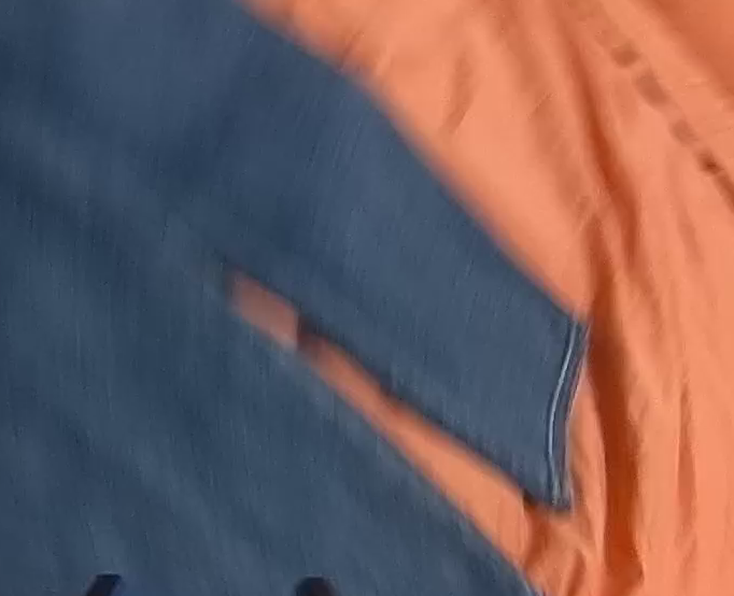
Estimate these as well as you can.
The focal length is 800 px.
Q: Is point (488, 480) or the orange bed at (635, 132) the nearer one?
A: Point (488, 480) is closer.
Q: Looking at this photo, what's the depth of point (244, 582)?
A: 263mm.
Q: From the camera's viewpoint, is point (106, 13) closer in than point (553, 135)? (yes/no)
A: Yes
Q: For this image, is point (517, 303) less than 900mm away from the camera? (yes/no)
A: Yes
